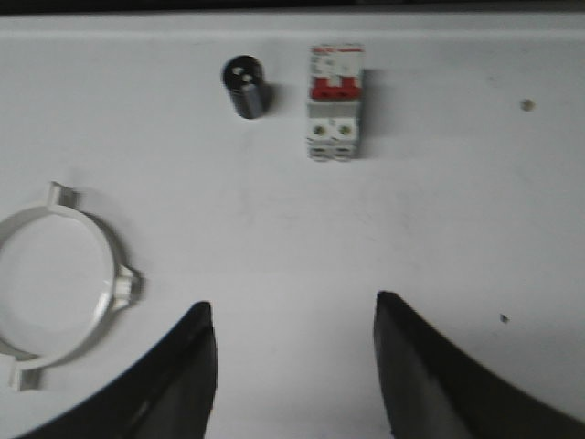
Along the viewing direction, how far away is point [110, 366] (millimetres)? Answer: Approximately 324 mm.
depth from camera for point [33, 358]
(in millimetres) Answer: Depth: 324 mm.
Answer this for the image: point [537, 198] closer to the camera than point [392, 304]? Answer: No
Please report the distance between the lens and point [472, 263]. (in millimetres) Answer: It's about 325 mm away.
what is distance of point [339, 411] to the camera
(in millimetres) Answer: Approximately 307 mm.
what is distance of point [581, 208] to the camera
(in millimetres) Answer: That's 329 mm.
